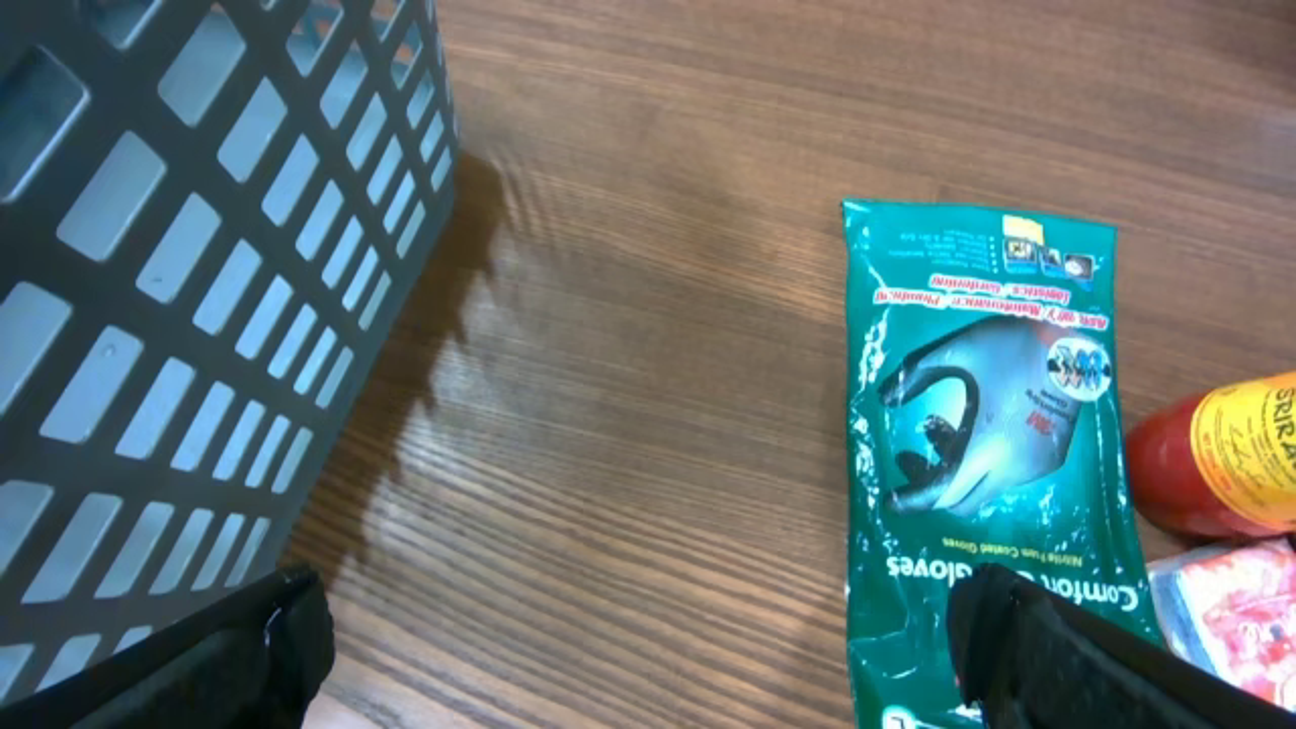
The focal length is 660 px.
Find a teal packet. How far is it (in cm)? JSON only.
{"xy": [983, 414], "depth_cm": 30.1}
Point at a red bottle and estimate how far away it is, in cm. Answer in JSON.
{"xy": [1211, 448], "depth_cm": 26.1}
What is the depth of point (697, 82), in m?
0.38
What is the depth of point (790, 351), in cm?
32.9
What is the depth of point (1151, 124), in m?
0.38
